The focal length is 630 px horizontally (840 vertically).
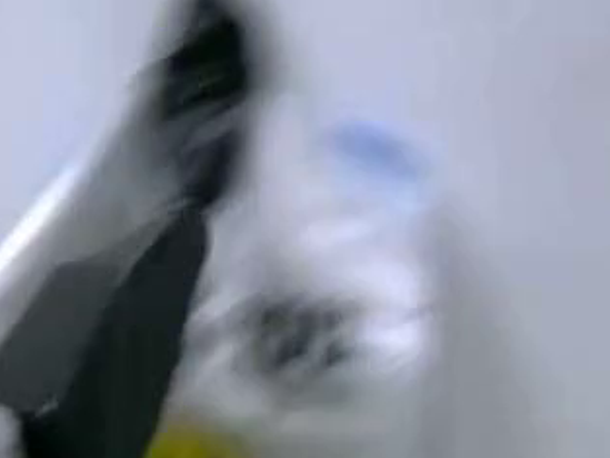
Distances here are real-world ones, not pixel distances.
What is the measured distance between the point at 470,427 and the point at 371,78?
0.696 ft

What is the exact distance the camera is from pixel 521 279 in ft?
1.469

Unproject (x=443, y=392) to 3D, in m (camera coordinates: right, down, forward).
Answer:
(0.100, 0.088, 0.446)

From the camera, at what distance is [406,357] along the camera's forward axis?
38.3 centimetres

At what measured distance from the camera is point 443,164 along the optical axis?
18.73 inches

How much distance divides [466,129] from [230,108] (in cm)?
17.7

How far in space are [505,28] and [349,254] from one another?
0.196 metres

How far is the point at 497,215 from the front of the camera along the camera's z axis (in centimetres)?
45.9

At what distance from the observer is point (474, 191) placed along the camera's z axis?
0.467 meters

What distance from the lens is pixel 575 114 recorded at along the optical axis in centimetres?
46.4

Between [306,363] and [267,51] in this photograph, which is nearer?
[306,363]

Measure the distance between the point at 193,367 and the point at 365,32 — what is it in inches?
9.20

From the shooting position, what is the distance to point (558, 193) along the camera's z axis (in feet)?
1.496

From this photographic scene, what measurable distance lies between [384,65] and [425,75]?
0.033 m

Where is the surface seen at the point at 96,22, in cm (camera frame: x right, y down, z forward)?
(-16.2, -12.2, 52.0)

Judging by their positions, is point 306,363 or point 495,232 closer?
point 306,363

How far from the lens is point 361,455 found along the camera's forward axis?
377 millimetres

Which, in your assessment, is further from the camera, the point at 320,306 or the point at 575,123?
the point at 575,123

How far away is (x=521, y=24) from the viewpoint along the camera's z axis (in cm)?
47.8

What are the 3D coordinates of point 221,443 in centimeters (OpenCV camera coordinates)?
(-5.1, 10.1, 41.0)

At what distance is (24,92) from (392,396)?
1.110ft
